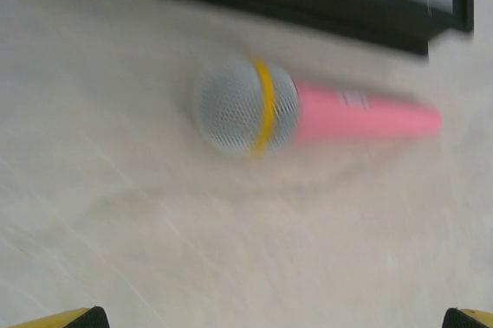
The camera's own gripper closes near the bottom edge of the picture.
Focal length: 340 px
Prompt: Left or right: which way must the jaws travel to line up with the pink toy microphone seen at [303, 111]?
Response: right

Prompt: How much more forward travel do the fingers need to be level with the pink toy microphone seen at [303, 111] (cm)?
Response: 11.4 centimeters

